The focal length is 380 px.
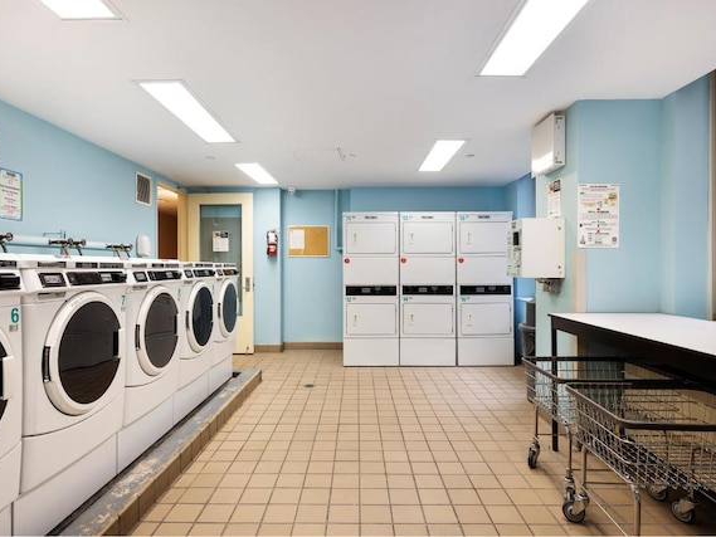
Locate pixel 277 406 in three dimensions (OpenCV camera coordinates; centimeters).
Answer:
(-80, 136, 370)

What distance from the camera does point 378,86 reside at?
266cm

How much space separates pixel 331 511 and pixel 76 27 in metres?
2.95

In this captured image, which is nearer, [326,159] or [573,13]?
[573,13]

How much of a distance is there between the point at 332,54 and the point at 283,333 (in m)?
4.73

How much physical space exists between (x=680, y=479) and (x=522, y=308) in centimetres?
399

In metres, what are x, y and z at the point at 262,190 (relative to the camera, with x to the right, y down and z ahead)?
(-1.54, -1.25, 6.03)

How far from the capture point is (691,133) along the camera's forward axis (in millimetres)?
2818

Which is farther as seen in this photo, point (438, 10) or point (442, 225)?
point (442, 225)

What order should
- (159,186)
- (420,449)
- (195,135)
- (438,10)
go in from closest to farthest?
(438,10) < (420,449) < (195,135) < (159,186)

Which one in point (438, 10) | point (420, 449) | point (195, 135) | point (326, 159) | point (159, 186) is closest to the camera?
point (438, 10)

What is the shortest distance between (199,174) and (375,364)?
361cm

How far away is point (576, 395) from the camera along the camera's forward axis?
1881 millimetres

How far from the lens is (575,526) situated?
1995 mm

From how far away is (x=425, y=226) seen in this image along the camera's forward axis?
5376mm

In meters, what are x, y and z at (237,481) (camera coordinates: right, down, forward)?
(-0.77, 1.36, 2.40)

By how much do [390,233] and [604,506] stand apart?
3.83 m

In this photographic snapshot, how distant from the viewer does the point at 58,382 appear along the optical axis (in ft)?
5.38

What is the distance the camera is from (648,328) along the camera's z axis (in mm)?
2197

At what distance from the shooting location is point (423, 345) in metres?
5.34

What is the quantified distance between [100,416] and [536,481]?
102 inches

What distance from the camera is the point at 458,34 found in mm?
2077

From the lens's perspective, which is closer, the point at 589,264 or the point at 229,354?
the point at 589,264
